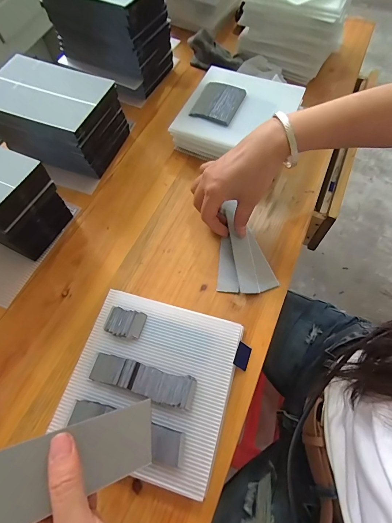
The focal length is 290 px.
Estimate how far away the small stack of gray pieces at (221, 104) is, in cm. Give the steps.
Endpoints: (189, 115), (245, 91)
Physical span ≈ 9.4 cm
Apparent span = √((245 - 189)² + (115 - 91)²) = 61 px
Distance = focal length · physical span / apparent span = 290 · 9.4 / 61 = 44.7 cm
